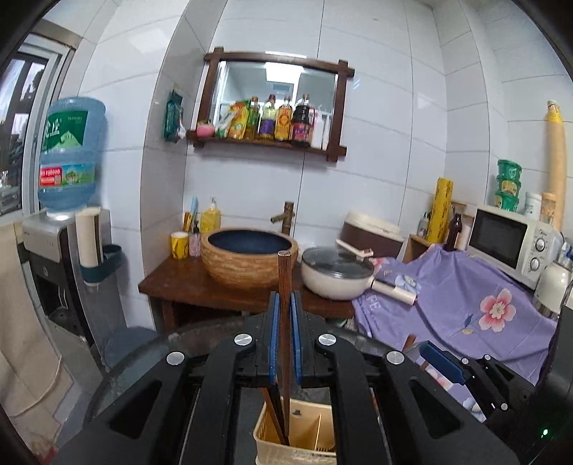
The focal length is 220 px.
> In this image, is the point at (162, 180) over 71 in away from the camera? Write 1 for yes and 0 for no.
0
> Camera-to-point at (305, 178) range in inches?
approximately 42 in
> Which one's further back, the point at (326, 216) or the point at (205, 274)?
the point at (326, 216)
